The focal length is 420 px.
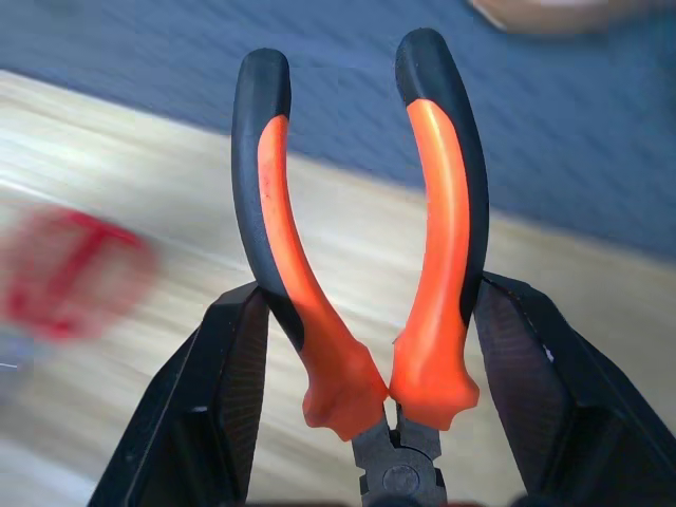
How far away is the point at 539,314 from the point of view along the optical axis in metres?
0.07

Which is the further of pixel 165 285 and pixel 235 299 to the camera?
pixel 165 285

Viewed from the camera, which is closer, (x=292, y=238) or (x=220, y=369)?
(x=220, y=369)

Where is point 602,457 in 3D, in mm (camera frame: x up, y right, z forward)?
(-31, 41, 63)

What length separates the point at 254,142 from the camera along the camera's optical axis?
89 mm

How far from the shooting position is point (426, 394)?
0.09m

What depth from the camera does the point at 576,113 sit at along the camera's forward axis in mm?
243

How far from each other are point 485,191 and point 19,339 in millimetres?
293

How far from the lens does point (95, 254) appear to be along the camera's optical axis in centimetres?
28.7

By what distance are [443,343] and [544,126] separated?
21.3cm

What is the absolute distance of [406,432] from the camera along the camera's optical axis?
0.09 metres

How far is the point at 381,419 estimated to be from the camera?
0.09m

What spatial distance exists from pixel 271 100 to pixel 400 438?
79 mm

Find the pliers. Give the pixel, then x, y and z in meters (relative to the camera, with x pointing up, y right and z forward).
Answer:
(443,254), at (0.000, 0.023, 0.088)

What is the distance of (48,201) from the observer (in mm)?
318

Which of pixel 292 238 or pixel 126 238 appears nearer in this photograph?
pixel 292 238

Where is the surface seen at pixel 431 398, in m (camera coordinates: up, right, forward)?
(-0.031, 0.021, 0.088)

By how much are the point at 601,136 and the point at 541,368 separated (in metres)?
0.23
